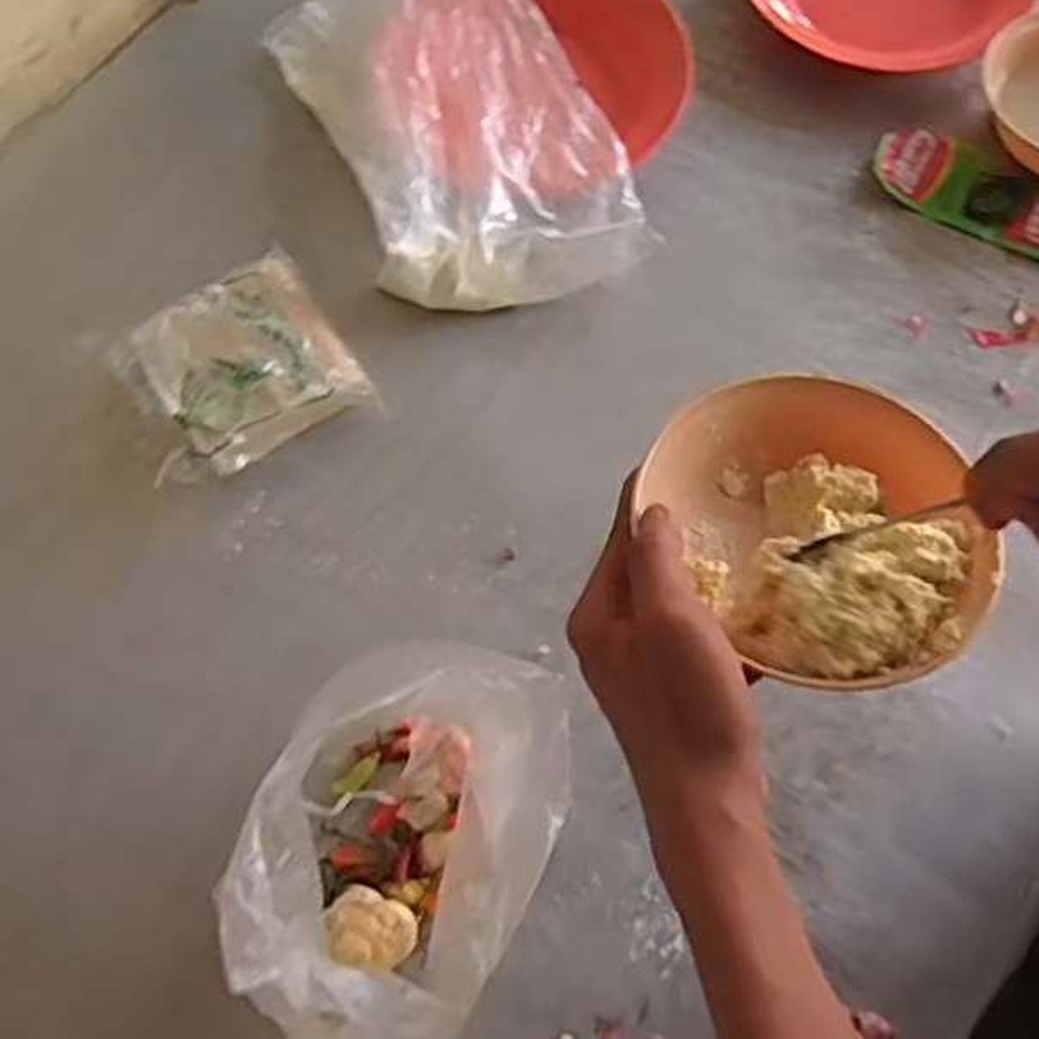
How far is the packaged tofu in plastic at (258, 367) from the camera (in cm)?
62.7
